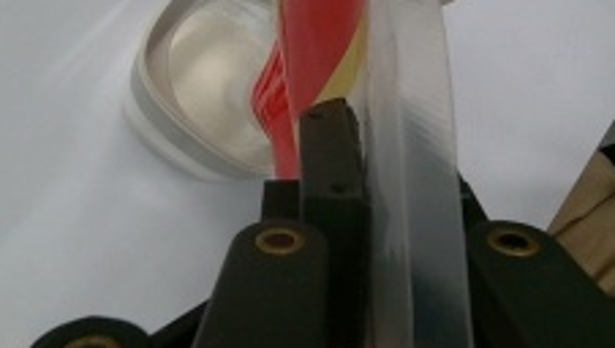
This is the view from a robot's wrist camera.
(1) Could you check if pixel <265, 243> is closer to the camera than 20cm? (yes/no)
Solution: Yes
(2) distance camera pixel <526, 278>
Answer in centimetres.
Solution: Approximately 7.0cm
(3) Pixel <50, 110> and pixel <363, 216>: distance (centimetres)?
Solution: Approximately 23.5cm
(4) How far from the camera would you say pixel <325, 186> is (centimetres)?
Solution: Approximately 8.8cm
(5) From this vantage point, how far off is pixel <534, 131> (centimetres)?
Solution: Approximately 37.2cm
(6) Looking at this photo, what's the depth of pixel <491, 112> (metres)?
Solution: Approximately 0.362m
